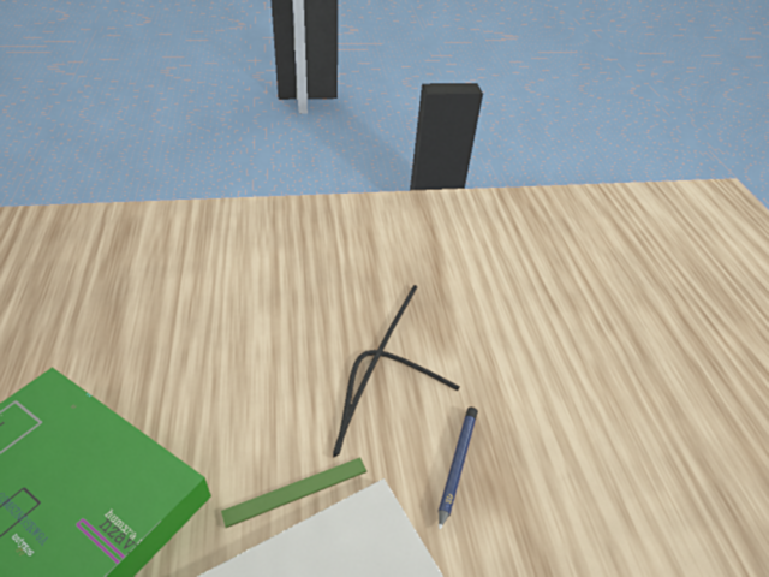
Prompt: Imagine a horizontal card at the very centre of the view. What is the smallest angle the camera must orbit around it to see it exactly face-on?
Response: About 45 deg.

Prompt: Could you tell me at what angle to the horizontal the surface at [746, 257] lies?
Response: About 0 deg.

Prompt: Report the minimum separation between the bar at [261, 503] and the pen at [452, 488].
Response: About 2.4 inches.

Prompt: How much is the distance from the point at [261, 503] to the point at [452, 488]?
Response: About 5.6 inches.

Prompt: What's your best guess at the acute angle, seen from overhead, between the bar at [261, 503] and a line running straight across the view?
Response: About 25 deg.

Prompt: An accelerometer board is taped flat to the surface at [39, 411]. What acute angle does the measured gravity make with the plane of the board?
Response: About 81 deg.

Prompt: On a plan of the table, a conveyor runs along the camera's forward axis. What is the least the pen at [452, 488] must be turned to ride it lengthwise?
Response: About 16 deg.

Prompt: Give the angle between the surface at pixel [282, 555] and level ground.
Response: About 0 deg.

